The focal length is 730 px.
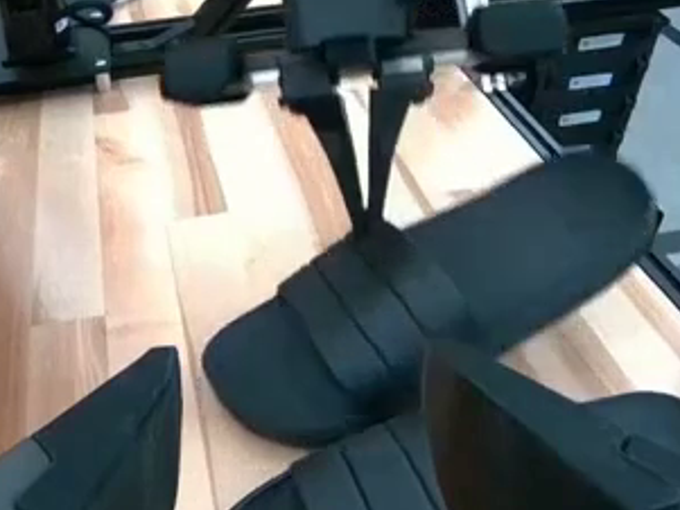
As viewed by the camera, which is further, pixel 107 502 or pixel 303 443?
pixel 303 443

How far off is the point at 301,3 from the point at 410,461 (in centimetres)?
20.1

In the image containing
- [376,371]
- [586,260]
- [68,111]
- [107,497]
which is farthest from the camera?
[68,111]

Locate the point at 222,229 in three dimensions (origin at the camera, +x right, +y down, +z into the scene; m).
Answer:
(-0.081, -0.018, 0.492)

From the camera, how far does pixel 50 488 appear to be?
2.40 inches

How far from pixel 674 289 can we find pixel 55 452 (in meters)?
0.453

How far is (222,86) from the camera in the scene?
363mm

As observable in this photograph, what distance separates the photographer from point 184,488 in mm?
345

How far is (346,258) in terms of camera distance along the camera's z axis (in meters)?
0.392

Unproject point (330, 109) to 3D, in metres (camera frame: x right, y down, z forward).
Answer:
(-0.006, -0.072, 0.363)

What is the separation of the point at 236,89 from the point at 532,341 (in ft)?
0.708

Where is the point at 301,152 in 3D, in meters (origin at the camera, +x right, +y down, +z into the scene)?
(-0.031, -0.079, 0.564)

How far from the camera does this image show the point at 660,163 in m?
2.190

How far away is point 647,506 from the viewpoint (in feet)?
0.211

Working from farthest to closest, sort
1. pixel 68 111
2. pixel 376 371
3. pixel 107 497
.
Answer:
pixel 68 111 → pixel 376 371 → pixel 107 497

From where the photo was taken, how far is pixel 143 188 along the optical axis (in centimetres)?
52.3

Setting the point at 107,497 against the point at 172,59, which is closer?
the point at 107,497

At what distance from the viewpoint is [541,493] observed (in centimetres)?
7.6

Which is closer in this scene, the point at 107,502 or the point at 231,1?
the point at 107,502

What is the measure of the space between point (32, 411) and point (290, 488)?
0.151m

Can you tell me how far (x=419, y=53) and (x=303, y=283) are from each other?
131mm

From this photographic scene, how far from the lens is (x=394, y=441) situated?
12.21 inches

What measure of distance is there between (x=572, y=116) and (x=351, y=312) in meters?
0.549
